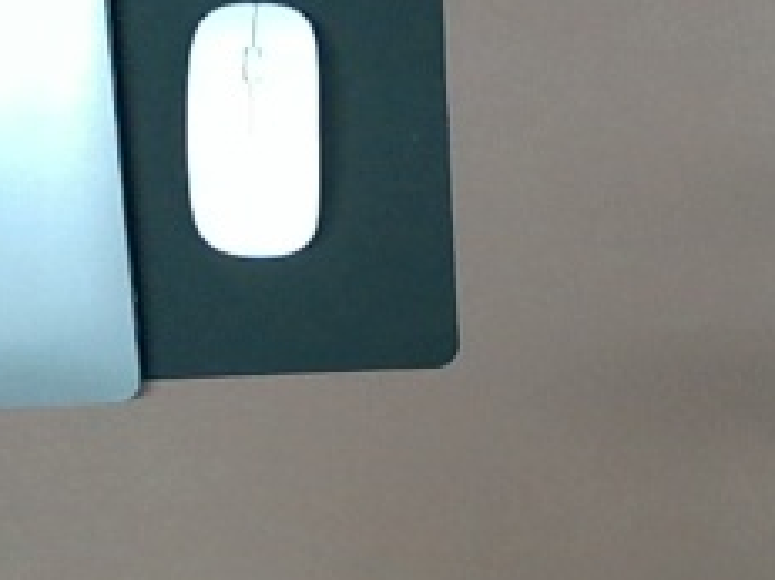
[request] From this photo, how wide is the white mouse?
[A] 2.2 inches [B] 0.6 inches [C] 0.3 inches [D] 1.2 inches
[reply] A
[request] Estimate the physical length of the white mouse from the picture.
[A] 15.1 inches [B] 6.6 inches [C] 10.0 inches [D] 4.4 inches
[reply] D
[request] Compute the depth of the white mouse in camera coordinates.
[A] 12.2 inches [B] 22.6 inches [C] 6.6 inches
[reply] B
